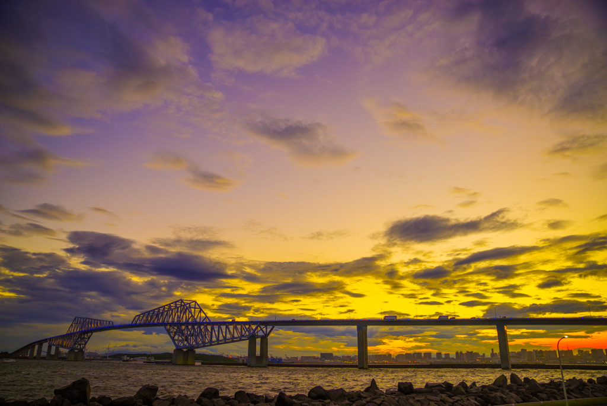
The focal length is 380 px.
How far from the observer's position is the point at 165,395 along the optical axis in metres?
45.2

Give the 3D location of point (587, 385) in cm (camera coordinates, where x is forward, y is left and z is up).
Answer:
(5153, -3836, -2460)

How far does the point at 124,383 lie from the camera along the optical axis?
64562mm

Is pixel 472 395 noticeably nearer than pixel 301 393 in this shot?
Yes

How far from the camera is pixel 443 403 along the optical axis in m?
35.4

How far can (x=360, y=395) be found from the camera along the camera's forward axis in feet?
134

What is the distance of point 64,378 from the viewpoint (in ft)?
235

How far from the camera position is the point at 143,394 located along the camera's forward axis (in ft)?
112

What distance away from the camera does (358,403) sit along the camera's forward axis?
34.4m

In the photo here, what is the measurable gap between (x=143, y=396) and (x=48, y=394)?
64.7ft

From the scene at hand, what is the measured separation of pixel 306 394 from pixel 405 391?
1404 centimetres

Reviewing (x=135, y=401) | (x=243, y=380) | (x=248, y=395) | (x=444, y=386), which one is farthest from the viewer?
(x=243, y=380)

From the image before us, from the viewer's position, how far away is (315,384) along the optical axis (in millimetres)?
68438

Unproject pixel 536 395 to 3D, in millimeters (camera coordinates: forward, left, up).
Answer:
(43812, -26766, -22072)

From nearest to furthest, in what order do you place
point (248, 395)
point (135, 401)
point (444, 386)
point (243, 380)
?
1. point (135, 401)
2. point (248, 395)
3. point (444, 386)
4. point (243, 380)

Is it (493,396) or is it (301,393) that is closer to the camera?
(493,396)

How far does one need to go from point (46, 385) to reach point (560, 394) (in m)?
69.2

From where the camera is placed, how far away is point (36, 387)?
2103 inches

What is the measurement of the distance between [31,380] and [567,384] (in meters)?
84.6

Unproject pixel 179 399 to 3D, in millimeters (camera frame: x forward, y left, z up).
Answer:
(33531, 10906, -17205)

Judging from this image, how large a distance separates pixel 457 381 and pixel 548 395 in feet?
120

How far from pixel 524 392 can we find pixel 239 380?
172 ft
